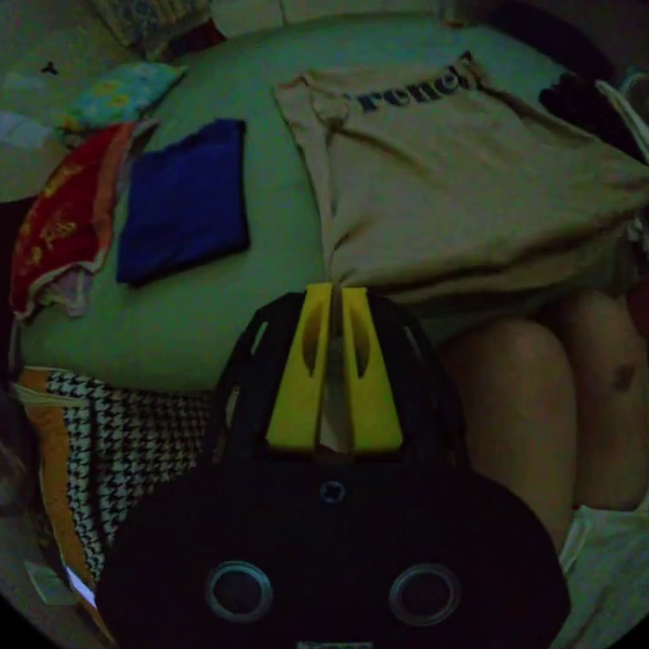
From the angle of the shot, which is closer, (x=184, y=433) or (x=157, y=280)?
(x=157, y=280)

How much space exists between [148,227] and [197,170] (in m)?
0.150

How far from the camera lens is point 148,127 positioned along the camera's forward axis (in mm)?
557

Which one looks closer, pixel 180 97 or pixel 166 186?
pixel 166 186

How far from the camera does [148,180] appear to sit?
42.9 cm

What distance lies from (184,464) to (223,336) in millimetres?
473

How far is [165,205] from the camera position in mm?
408

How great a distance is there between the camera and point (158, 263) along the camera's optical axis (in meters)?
0.394

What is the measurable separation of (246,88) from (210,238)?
57.9cm

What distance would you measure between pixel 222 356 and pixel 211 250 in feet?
0.571

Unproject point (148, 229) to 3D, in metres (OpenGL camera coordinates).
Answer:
(-0.341, 0.174, -0.397)

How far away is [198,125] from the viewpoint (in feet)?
1.713

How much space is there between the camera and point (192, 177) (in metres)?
0.417

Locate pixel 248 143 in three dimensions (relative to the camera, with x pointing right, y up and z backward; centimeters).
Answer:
(-16.8, 38.1, -44.3)

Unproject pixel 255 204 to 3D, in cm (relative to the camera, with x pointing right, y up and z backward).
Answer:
(-12.4, 20.7, -40.5)

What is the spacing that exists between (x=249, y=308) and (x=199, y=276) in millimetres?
120

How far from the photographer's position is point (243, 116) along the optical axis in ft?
1.585

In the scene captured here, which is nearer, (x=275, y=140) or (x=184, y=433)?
(x=275, y=140)

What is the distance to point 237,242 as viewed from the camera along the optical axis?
0.386 m

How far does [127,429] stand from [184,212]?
19.30 inches

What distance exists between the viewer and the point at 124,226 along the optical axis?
396mm
